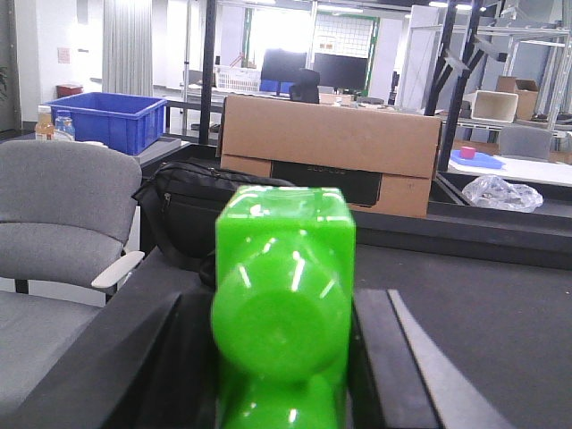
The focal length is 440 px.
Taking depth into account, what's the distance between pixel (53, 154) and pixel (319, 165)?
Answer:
I get 0.752 m.
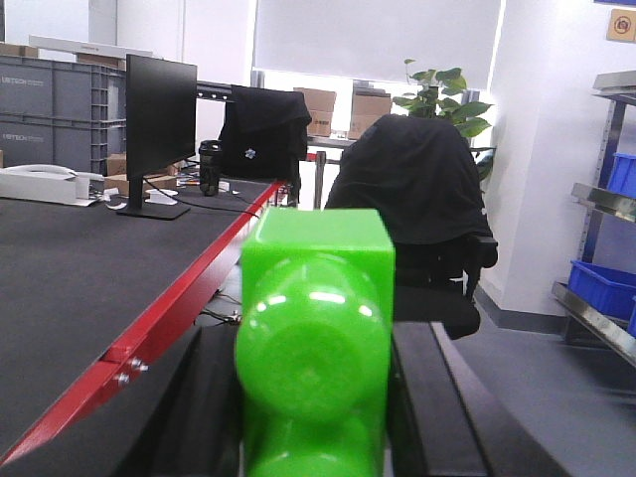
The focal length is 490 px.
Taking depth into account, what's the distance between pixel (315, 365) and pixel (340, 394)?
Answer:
I get 0.007 m.
